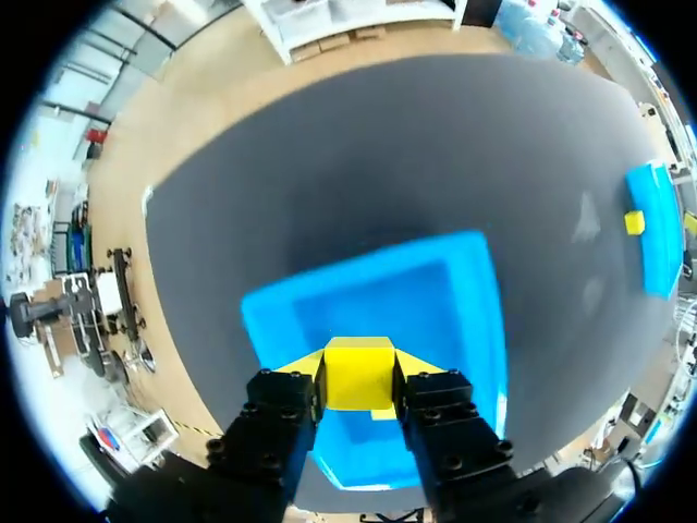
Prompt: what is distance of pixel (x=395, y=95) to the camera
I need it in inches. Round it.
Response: ~8 inches

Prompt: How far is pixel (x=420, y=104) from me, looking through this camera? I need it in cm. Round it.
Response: ~19 centimetres

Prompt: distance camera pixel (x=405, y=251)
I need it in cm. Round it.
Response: ~13 centimetres

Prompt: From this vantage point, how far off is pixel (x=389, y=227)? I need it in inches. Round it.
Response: ~8 inches

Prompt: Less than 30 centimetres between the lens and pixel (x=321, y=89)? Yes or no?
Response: yes

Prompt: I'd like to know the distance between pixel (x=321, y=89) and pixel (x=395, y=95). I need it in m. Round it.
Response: ~0.08 metres

